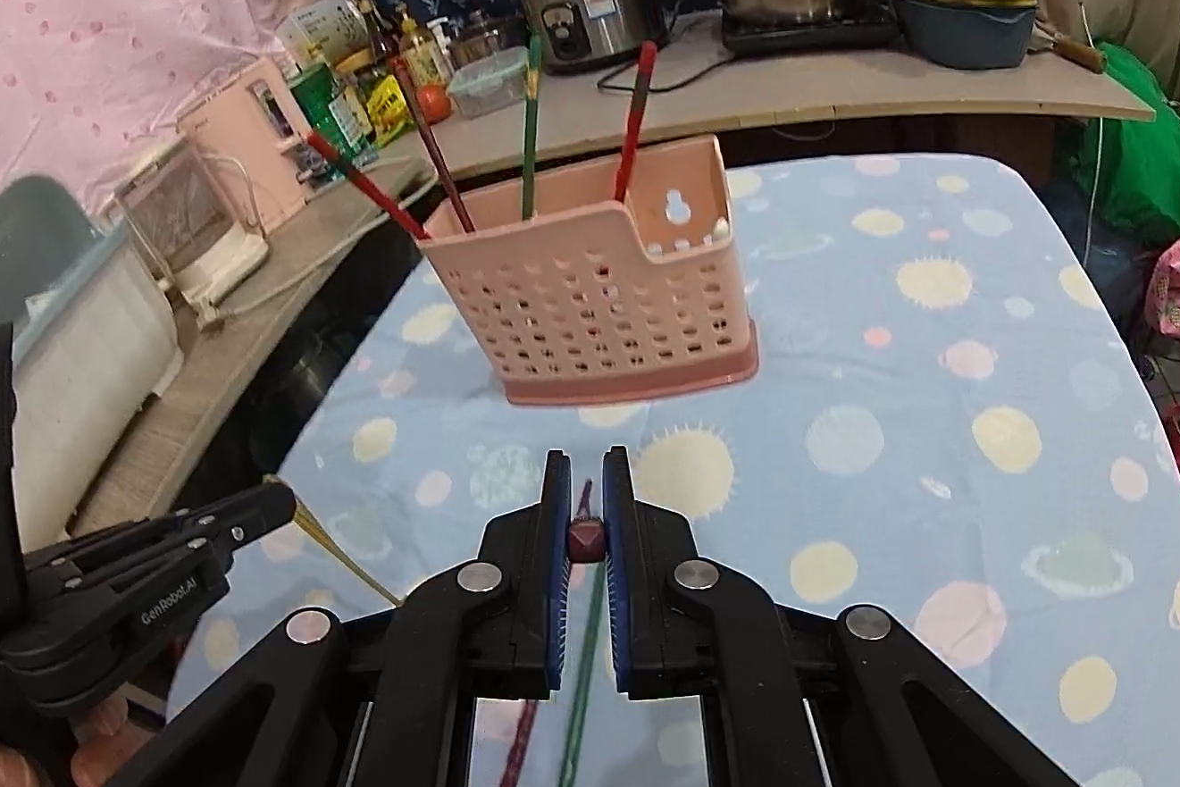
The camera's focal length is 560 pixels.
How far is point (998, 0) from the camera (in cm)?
45.5
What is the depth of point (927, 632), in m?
0.198
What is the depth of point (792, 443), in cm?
30.7
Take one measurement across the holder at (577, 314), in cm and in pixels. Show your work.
Actual size ≈ 16.0 cm
Opposite edges: (563, 167), (612, 401)
Size in pixels = √((612 − 563)² + (401 − 167)²) = 239 px
